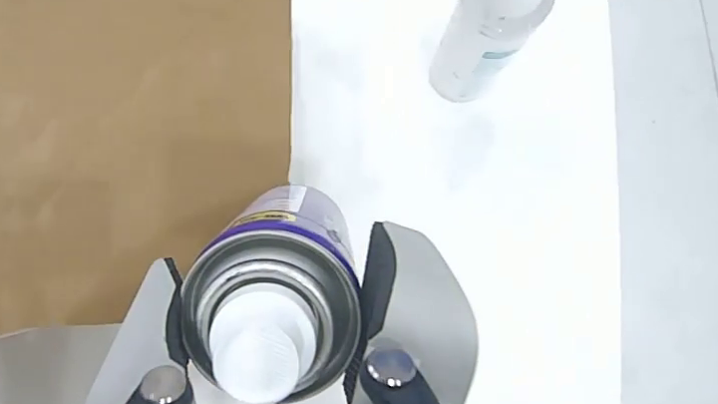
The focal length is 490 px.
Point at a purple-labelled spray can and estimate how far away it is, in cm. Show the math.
Pixel: (286, 238)
Endpoints: (180, 320), (357, 277)
Size in the image = √((357 − 180)² + (320 − 277)²) = 182 px
Physical size ≈ 3.9 cm
Distance = focal length × physical size / size in the image = 490 × 3.9 / 182 = 10.5 cm
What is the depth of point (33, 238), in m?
0.178
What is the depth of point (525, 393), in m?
0.292
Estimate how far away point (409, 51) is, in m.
0.303
